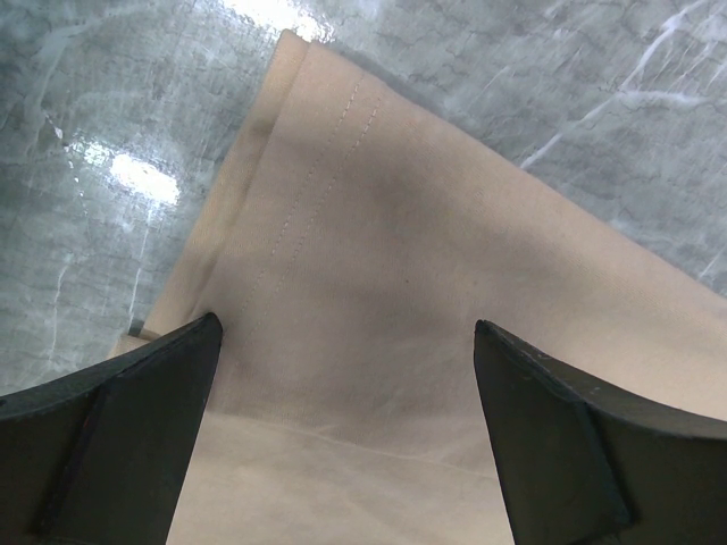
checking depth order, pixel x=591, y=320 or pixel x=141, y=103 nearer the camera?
pixel x=141, y=103
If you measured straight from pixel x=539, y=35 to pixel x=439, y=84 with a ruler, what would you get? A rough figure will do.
0.03 m
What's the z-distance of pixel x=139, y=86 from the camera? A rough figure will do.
0.12 m
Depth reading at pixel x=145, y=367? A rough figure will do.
0.10 m
